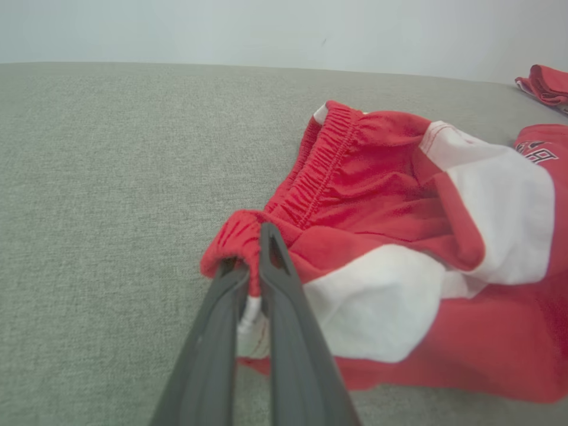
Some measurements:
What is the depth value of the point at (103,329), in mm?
Around 114 millimeters.

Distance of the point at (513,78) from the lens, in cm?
About 72.8 centimeters from the camera.

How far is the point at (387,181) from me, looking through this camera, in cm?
I'd estimate 18.6 centimeters.

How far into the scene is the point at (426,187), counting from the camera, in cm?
It's about 17.8 centimeters away.

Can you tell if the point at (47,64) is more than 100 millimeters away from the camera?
yes

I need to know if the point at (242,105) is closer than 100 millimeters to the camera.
no

